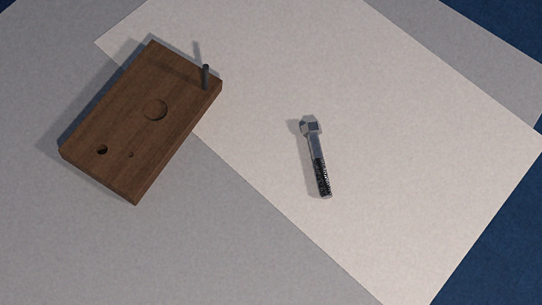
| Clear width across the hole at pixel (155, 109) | 2.6 cm |
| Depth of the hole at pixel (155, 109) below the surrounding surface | 0.6 cm |
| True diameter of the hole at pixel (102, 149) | 1.1 cm |
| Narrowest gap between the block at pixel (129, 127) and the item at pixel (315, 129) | 9.5 cm |
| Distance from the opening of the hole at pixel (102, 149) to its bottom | 1.3 cm |
